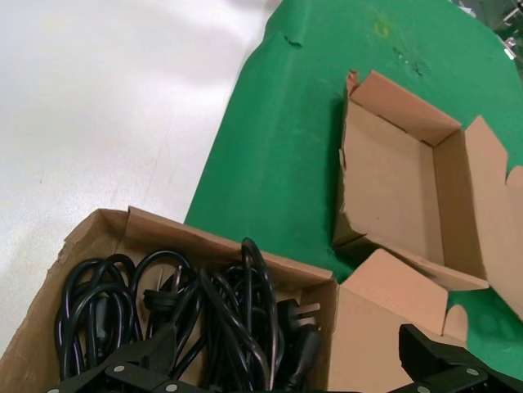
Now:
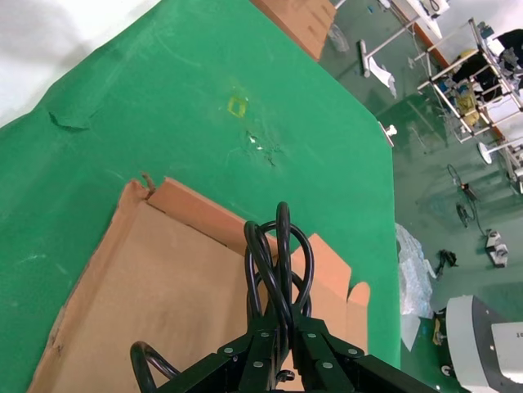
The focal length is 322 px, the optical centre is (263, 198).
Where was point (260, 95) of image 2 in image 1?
[395, 19]
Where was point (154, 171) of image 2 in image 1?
[344, 78]
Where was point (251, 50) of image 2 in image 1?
out of view
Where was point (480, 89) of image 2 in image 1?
out of view
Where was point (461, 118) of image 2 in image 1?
out of view
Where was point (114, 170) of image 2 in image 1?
[321, 78]
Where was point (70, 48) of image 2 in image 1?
out of view
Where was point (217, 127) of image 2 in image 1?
[373, 46]
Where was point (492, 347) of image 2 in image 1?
out of view
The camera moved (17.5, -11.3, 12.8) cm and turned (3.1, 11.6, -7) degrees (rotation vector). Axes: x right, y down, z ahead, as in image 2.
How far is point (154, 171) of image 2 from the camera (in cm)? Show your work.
Match in image 1: (344, 78)
Lens distortion: small
Corrected for the turn = (344, 78) rotated by (-3.1, -11.6, 7) degrees = (289, 107)
Parallax in x = 289 - 154 = 135 px
Pixels from centre = 289 - 263 = 26 px
Depth = (focal length · move right - pixels from centre · move ahead) / parallax = (322 · 17.5 - 26 · 12.8) / 135 = (5635 - 332.8) / 135 = 5302.2 / 135 = 39.3 cm
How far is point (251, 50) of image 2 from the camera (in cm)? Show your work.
Match in image 1: out of view, so can't triangulate
Depth ≈ 60.8 cm
